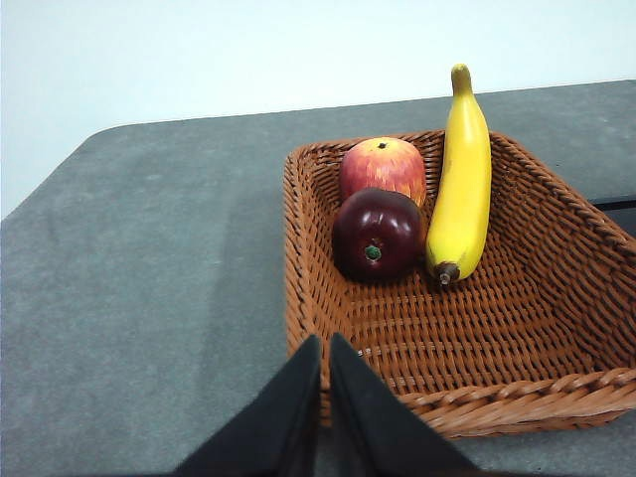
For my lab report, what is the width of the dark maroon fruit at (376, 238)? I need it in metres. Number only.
0.059
